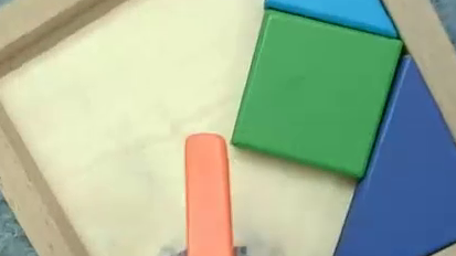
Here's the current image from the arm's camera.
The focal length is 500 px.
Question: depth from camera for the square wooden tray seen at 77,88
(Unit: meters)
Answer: 0.134 m

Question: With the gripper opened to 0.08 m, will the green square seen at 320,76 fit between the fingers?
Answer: Yep

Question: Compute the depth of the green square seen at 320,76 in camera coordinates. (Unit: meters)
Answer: 0.123 m

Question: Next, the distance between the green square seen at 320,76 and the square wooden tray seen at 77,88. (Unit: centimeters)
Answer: 6.4 cm

